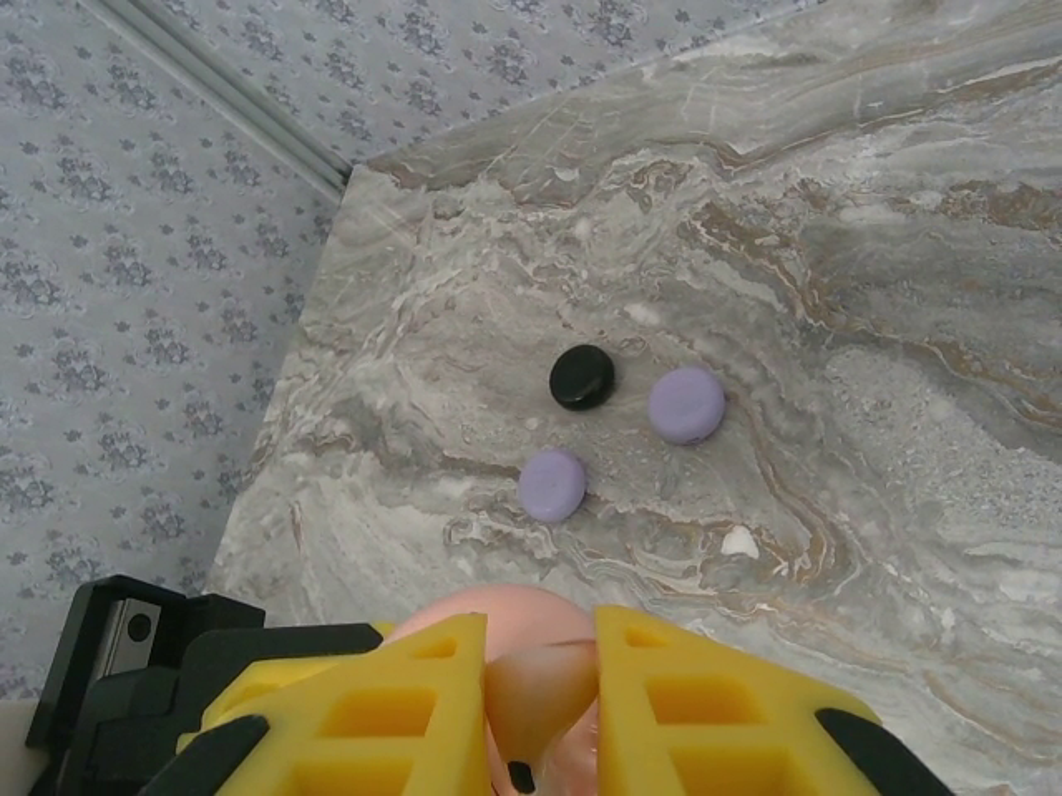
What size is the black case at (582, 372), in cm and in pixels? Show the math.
Real span ≈ 4.8 cm
Edge pixels: (582, 345), (582, 410)
Apparent span = 410 - 345 = 65 px
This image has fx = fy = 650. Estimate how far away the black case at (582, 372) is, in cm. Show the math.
Distance = focal length * real span / apparent span = 650 * 4.8 / 65 = 48.0 cm
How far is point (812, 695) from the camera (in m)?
0.066
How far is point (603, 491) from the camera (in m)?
0.433
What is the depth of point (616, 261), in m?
0.504
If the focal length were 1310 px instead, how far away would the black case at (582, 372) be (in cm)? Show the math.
Distance = focal length * real span / apparent span = 1310 * 4.8 / 65 = 96.7 cm
